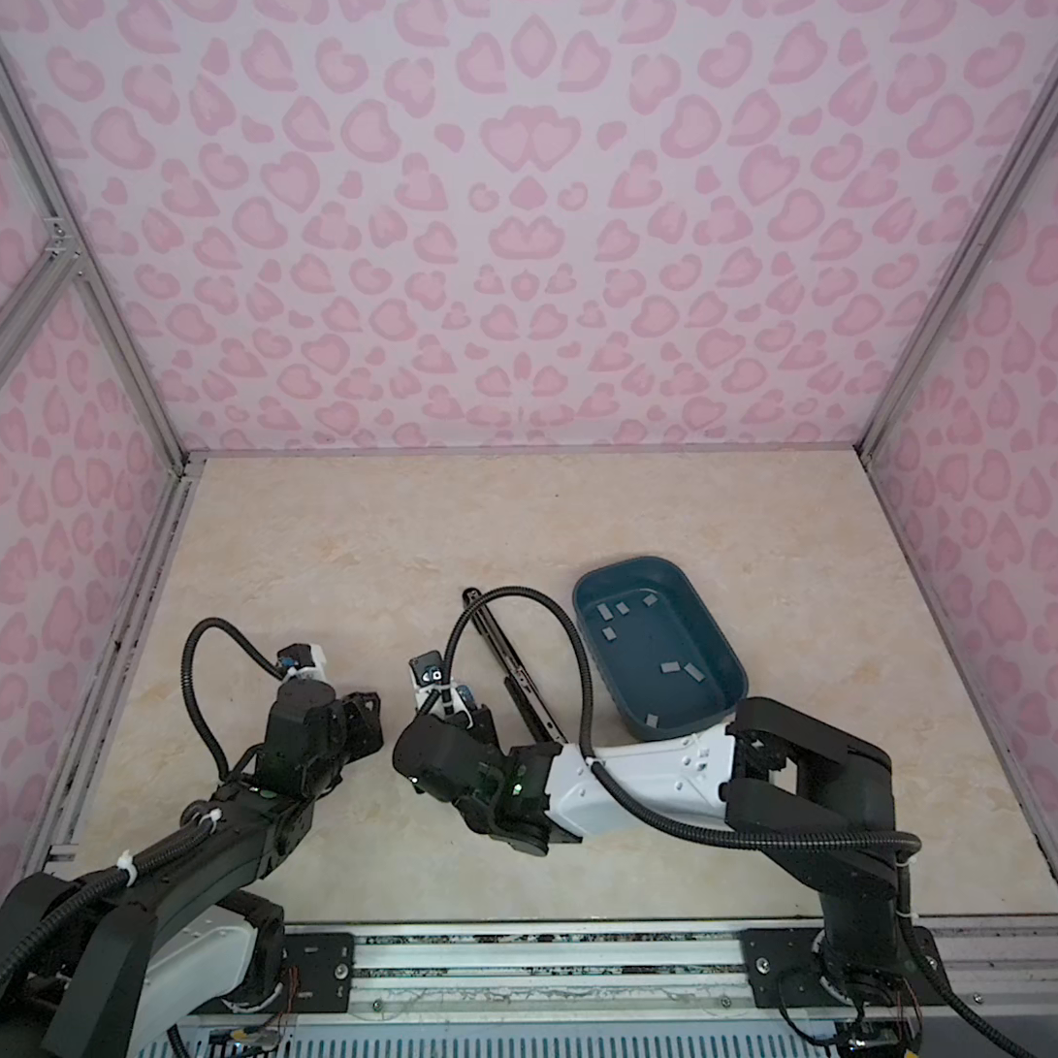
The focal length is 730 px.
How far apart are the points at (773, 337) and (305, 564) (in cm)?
78.8
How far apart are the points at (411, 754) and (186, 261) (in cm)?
74.5
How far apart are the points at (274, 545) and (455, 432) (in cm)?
35.3
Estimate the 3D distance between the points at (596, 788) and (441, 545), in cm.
58.3
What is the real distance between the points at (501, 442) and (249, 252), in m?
0.499
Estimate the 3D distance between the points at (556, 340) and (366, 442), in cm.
37.8
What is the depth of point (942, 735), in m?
0.918
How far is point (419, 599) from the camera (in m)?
1.048
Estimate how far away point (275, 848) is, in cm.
63.5
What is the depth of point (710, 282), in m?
1.034
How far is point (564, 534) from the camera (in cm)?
112.8
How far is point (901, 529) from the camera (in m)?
1.179
